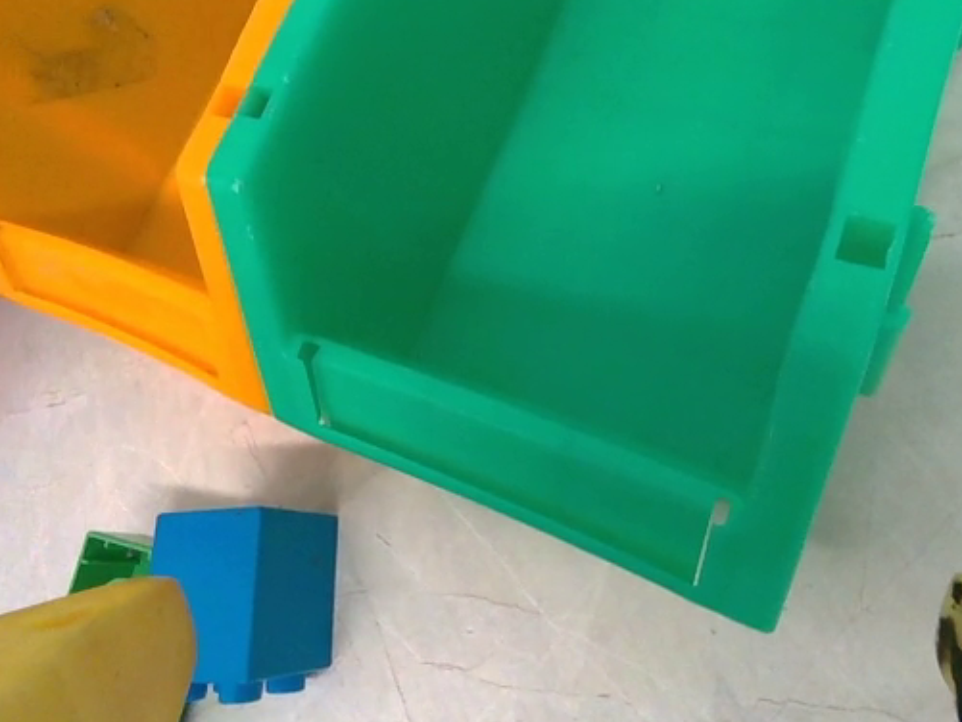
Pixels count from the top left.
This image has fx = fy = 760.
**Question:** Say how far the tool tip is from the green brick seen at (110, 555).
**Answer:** The green brick seen at (110, 555) is 164 millimetres away.

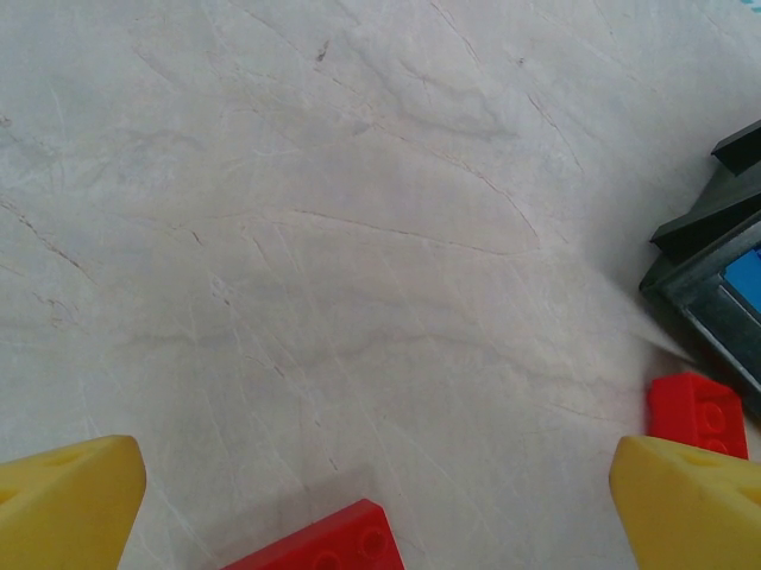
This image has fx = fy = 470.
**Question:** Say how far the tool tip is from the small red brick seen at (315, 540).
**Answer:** The small red brick seen at (315, 540) is 70 millimetres away.

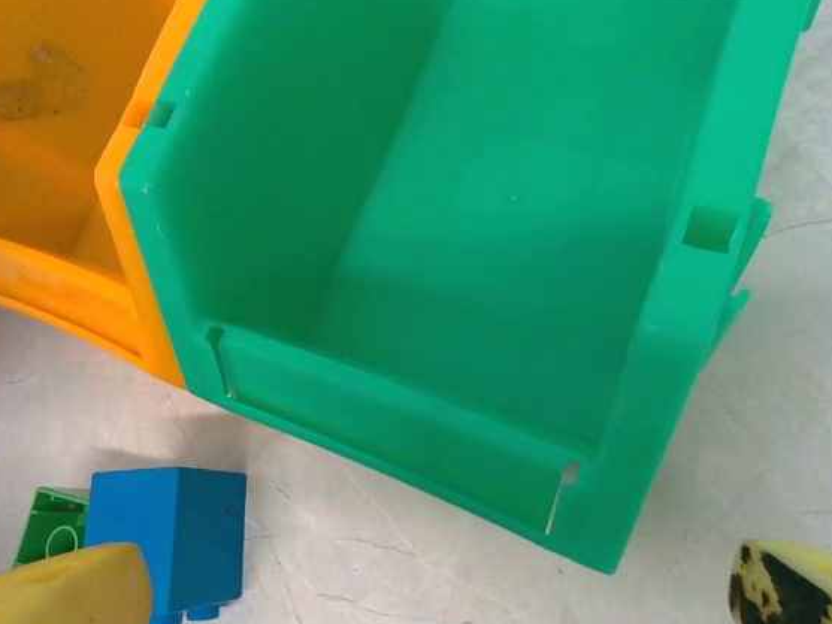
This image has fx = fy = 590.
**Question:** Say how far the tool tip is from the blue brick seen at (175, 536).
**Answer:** The blue brick seen at (175, 536) is 98 millimetres away.

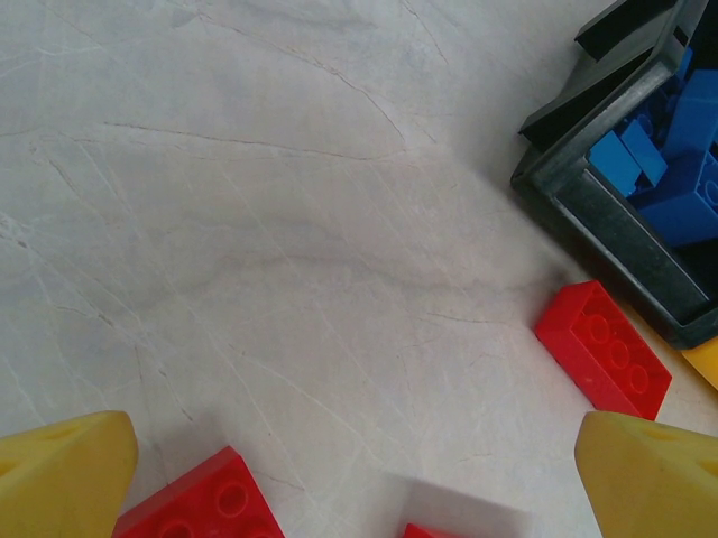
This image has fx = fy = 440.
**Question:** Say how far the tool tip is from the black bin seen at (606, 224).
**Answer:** The black bin seen at (606, 224) is 151 millimetres away.

